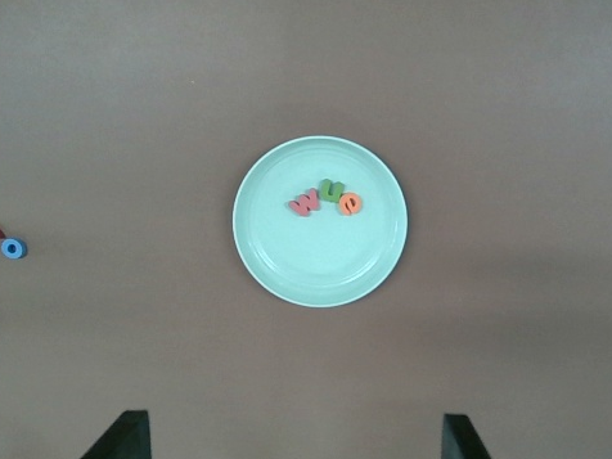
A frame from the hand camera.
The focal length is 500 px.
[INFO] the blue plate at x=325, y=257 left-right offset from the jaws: 0.5 centimeters to the right
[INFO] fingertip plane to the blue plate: 43.5 centimeters
